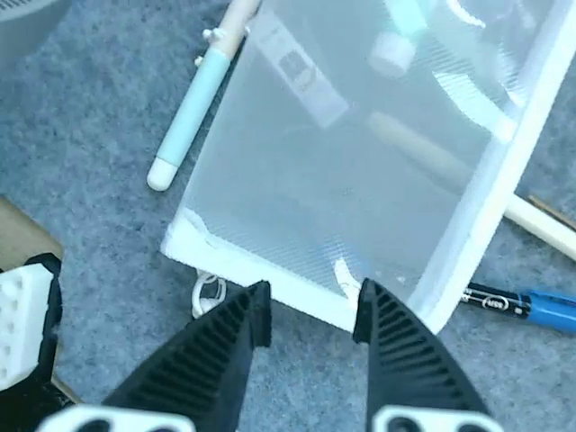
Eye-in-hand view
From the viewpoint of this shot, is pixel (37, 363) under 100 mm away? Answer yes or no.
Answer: No.
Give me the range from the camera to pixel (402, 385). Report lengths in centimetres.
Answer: 8.4
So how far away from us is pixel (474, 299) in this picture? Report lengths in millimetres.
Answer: 188
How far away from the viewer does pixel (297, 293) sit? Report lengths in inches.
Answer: 7.4
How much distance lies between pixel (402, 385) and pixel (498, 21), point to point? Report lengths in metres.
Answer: 0.188
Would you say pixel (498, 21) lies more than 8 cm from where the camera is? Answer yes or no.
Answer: Yes.
